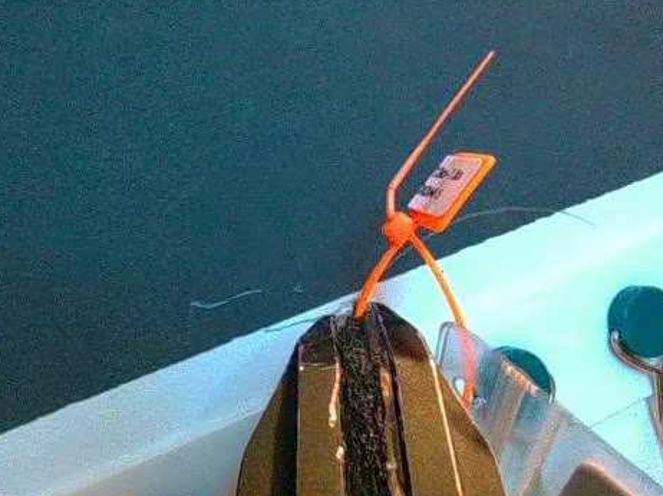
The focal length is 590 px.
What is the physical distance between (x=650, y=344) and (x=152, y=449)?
0.118 meters

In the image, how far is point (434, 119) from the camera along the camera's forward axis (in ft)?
0.455

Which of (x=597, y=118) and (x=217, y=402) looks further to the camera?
(x=597, y=118)

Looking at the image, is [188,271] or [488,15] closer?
[188,271]

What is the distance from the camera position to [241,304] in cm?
12.2

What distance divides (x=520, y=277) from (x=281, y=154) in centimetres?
6.2

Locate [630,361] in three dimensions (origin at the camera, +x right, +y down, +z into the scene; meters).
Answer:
(0.072, 0.028, 0.146)

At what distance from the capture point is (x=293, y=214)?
128 millimetres

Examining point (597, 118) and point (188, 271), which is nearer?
point (188, 271)

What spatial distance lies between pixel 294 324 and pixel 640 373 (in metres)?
0.087

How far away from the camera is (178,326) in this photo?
0.387 feet

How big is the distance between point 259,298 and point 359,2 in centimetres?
7.2

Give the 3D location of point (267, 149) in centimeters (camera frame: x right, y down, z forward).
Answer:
(-1.4, -2.1, 12.7)

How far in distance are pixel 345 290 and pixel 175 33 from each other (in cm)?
6.6

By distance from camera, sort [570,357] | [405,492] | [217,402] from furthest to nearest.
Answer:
[570,357] > [217,402] > [405,492]

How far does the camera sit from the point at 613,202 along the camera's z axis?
0.150 metres

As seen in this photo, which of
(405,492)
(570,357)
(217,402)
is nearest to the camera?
(405,492)

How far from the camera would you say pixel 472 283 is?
0.446 ft

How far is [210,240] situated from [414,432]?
6.5 cm

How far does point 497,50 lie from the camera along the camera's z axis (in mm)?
145

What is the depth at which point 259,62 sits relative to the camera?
0.422 ft

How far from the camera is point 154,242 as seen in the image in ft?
0.389

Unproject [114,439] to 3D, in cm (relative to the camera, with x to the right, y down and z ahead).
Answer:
(-4.3, 3.8, 11.1)
